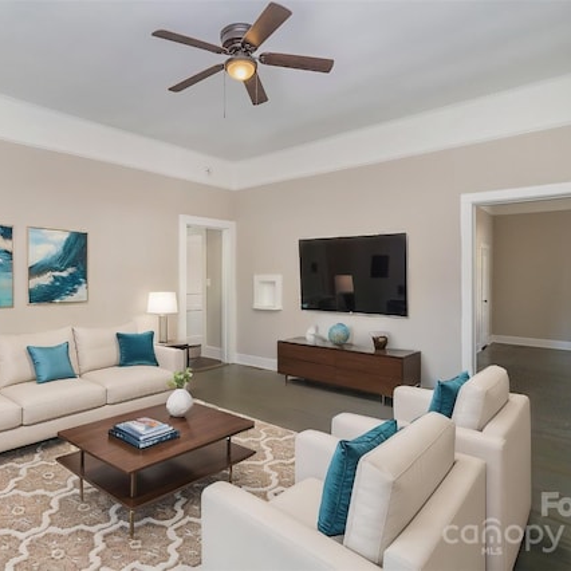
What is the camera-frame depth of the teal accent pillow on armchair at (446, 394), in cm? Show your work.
Edge pixels: (466, 371), (445, 416)
True size across the line of sight ~ 26.2 cm
Apparent size = sqrt((466 - 445)**2 + (416 - 371)**2) = 50 px
Focal length ~ 420 px
Depth = focal length * true size / apparent size = 420 * 26.2 / 50 = 220.1 cm
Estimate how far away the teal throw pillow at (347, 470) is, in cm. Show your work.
Edge pixels: (388, 419), (328, 536)
True size across the line of sight ~ 43.9 cm
Apparent size = sqrt((388 - 328)**2 + (536 - 419)**2) = 131 px
Depth = focal length * true size / apparent size = 420 * 43.9 / 131 = 140.7 cm
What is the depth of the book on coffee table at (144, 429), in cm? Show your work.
Edge pixels: (114, 426), (174, 429)
True size across the line of sight ~ 38.4 cm
Apparent size = sqrt((174 - 114)**2 + (429 - 426)**2) = 60 px
Depth = focal length * true size / apparent size = 420 * 38.4 / 60 = 268.8 cm
